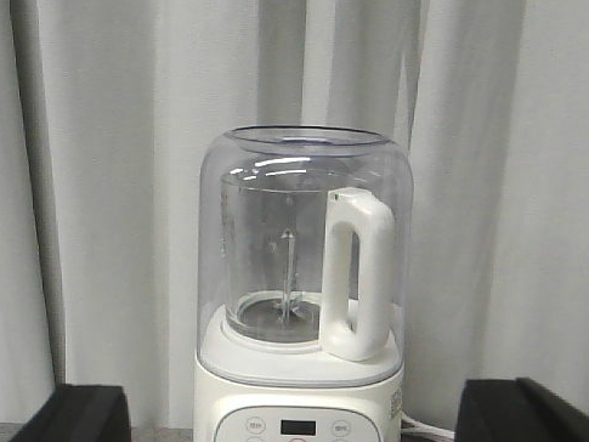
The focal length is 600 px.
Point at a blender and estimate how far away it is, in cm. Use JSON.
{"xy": [300, 356], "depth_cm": 53.8}
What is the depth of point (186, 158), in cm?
63.5
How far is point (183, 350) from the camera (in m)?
0.698
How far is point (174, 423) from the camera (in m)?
0.733
